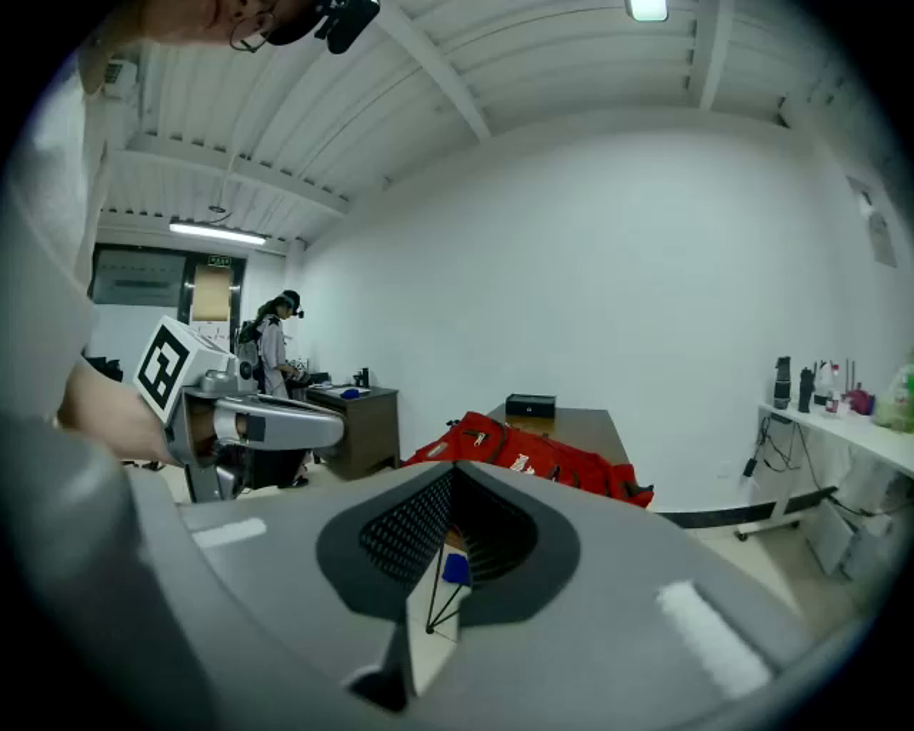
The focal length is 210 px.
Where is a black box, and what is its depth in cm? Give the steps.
Pixel: (519, 404)
Edges: (506, 404), (554, 407)
Apparent span = √((554 − 506)² + (407 − 404)²) = 48 px
Actual span ≈ 23.6 cm
Depth = focal length × actual span / apparent span = 210 × 23.6 / 48 = 103.2 cm
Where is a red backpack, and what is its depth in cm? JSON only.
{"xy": [477, 437], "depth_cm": 50.5}
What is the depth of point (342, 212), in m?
2.144
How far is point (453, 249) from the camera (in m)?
1.427
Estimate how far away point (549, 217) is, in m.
1.083
